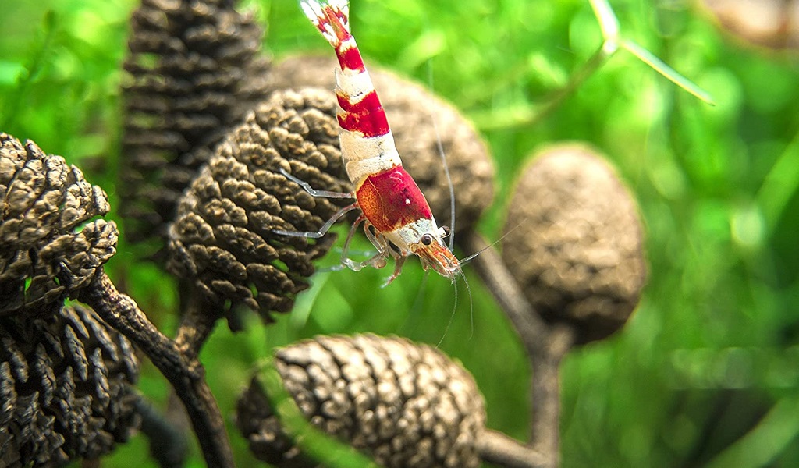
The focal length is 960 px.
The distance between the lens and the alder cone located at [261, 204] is 2.3 inches.
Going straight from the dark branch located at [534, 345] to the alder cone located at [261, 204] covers 1.4 inches.
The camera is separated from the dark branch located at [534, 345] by 3.3 inches.
